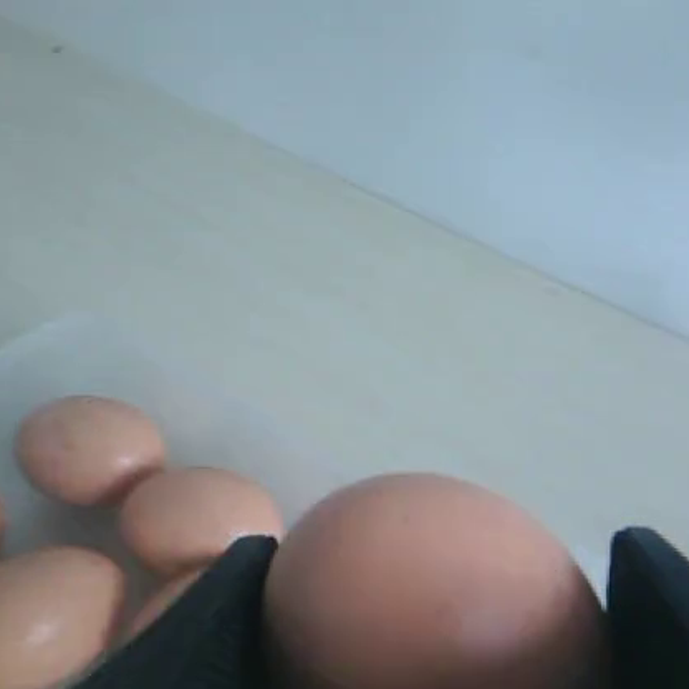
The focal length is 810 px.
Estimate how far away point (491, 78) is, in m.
0.417
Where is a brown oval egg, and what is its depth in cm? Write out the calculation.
Position in the image: (441, 658)
Edges: (265, 634), (608, 634)
Size in the image = 608 − 265 = 343 px
Real size ≈ 4.4 cm
Depth = focal length × real size / size in the image = 810 × 4.4 / 343 = 10.4 cm
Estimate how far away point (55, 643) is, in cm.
25.1
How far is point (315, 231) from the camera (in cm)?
50.3
